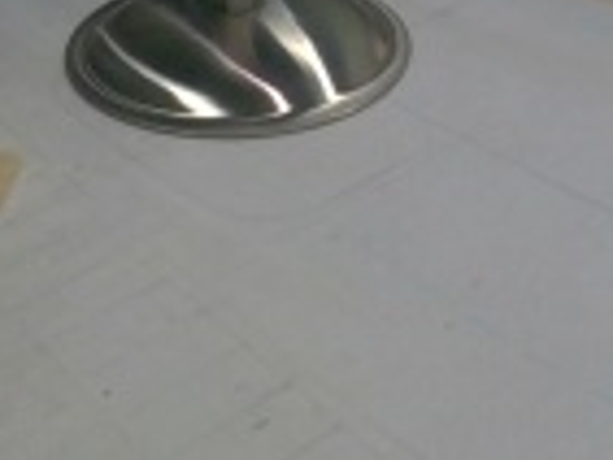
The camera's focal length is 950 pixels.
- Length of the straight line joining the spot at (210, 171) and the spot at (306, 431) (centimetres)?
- 12.5 centimetres
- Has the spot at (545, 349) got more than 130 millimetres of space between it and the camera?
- yes
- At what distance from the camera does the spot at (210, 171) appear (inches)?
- 13.7 inches
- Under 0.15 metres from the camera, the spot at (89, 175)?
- no
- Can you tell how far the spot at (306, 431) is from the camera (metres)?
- 0.253 metres
